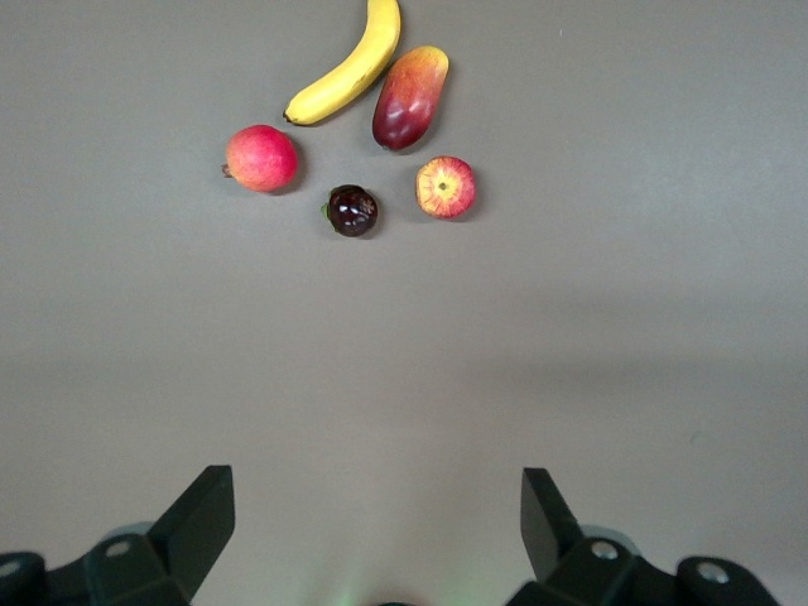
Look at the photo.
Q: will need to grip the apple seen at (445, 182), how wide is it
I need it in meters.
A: 0.066 m
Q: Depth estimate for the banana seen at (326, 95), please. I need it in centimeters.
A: 56.0 cm
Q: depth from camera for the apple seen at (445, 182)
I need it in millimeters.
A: 539 mm
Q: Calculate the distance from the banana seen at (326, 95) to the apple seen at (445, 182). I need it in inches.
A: 6.8 in
